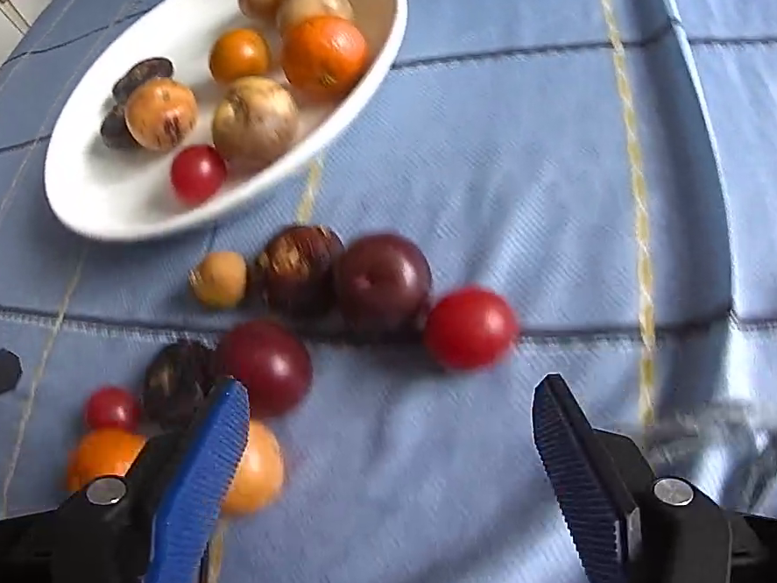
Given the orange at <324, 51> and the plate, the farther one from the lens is the plate.
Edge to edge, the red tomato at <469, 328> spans 1.2 inches.
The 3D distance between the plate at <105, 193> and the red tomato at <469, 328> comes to 9.7 inches.
